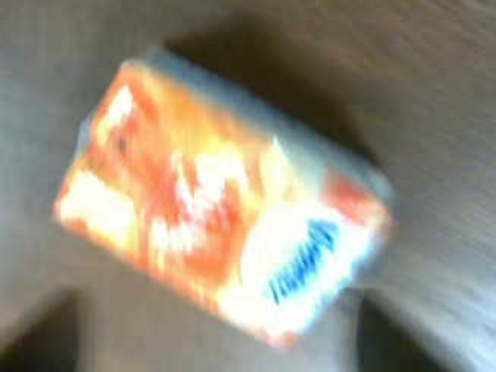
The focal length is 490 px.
Distance between end-effector fingertips and the packet?
0.031 m.
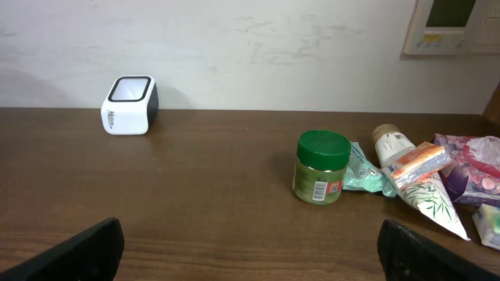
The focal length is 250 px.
Distance between end-effector fingertips and the green-lidded jar?
[a] 0.079 m
[b] 0.241 m
[c] 0.138 m
[d] 0.045 m
b
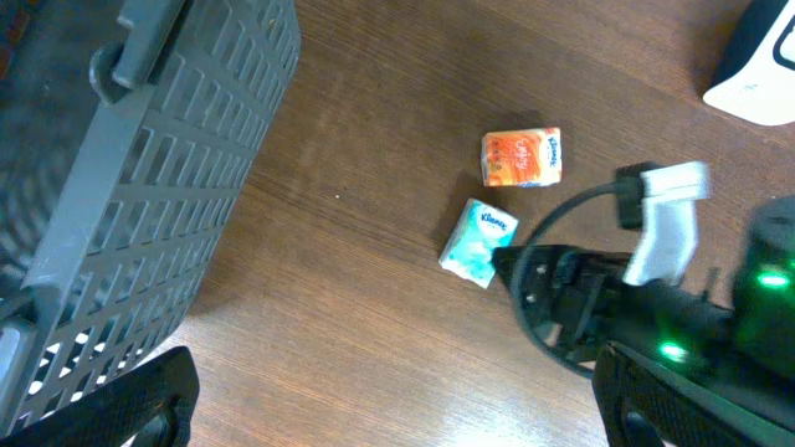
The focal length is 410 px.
Distance between end-effector fingertips and the grey basket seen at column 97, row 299?
[a] 0.202 m
[b] 0.380 m
[c] 0.108 m
[d] 0.057 m
a
